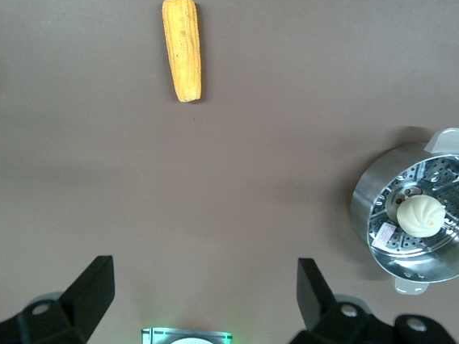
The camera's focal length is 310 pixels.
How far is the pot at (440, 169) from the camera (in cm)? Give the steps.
Real size ≈ 25.2 cm
Edge pixels: (400, 147), (453, 277)
Size in the image = sqrt((453 - 400)^2 + (277 - 147)^2) = 140 px
Distance from the camera = focal length * real size / size in the image = 310 * 25.2 / 140 = 55.8 cm
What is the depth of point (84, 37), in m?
0.501
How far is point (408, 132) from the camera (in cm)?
55.2
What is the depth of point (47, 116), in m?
0.536
